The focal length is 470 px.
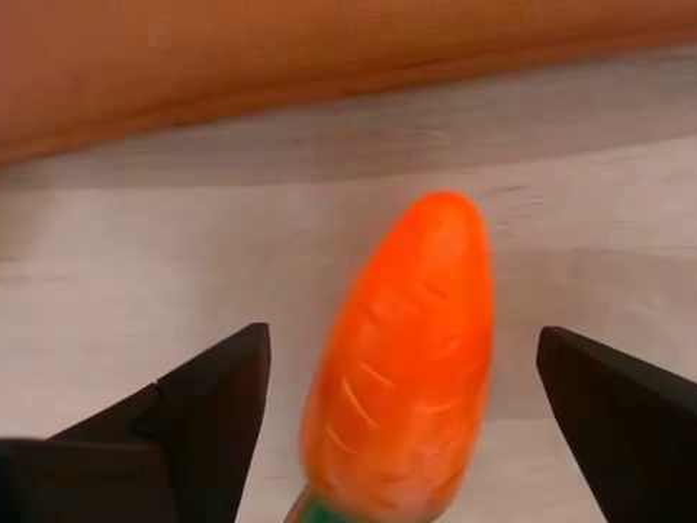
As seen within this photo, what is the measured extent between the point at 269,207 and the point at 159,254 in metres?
0.033

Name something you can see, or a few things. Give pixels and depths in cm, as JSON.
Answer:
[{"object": "orange carrot", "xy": [400, 356], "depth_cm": 9.7}]

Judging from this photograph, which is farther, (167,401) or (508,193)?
(508,193)

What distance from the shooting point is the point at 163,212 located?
5.00 inches

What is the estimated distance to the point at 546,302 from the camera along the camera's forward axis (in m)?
0.127

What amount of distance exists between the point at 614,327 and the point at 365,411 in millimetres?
78

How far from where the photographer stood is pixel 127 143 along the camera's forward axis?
0.404ft

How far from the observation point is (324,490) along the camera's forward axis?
0.100 m

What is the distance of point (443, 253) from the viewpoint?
0.100 metres

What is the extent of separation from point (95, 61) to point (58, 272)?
0.188ft

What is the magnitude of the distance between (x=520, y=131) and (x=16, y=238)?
5.45 inches

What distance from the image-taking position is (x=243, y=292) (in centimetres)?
13.0

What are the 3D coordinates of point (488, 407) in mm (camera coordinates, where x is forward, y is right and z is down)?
(133, 40, 42)

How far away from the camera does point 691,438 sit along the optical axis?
6.5cm

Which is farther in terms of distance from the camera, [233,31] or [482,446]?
[482,446]

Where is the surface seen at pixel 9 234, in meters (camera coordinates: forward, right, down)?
(0.130, -0.093, -0.007)

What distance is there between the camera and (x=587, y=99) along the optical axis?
11.9cm
